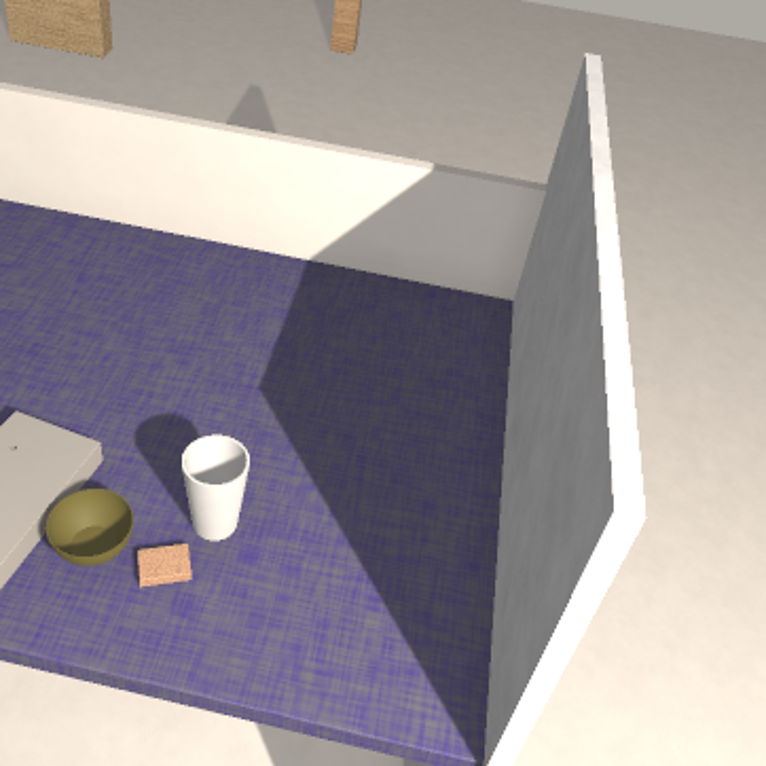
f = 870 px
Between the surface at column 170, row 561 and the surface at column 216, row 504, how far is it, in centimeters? Approximately 8 centimeters.
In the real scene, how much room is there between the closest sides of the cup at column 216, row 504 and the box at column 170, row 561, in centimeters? Approximately 2 centimeters.
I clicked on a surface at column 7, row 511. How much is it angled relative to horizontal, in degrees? Approximately 0 deg.
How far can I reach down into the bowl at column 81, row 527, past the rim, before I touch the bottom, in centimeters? Approximately 4 centimeters.
